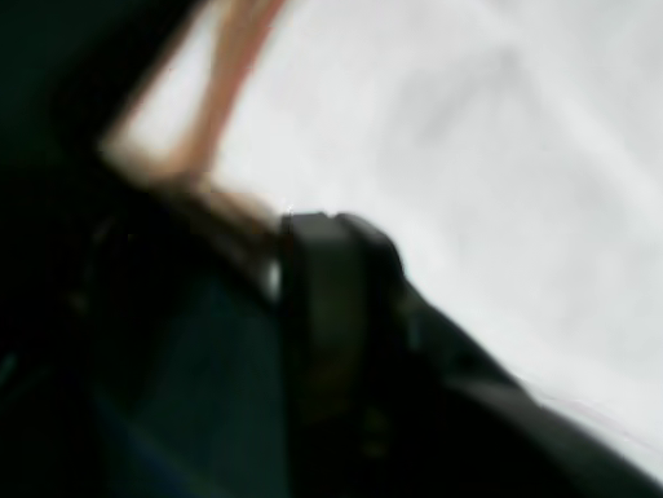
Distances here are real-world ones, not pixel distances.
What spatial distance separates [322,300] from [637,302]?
0.127 meters

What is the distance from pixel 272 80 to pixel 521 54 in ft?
0.213

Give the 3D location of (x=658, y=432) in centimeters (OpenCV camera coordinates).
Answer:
(8.3, 4.8, 19.4)

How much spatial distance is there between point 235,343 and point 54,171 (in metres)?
0.045

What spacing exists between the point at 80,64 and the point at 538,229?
10.8 cm

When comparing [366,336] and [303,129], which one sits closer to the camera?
[366,336]

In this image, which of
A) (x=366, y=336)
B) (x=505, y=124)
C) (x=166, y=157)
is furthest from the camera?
(x=505, y=124)

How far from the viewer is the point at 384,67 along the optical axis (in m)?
0.148

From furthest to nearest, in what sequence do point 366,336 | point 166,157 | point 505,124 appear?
point 505,124 → point 166,157 → point 366,336

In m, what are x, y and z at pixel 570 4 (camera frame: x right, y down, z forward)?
(0.055, -0.057, 0.179)

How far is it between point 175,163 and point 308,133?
28 mm

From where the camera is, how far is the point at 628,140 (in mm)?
189

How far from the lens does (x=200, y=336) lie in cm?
12.5

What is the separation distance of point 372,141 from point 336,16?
0.083 feet

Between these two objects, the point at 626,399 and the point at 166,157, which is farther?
the point at 626,399

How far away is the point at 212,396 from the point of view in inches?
4.98

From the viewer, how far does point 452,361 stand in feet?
0.275

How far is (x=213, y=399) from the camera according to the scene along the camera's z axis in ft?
0.415

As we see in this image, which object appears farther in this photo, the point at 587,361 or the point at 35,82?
the point at 587,361

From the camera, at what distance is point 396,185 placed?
149mm

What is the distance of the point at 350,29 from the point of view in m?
0.144

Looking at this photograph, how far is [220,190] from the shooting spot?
127 mm

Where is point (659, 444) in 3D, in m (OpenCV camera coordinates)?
(0.084, 0.051, 0.194)
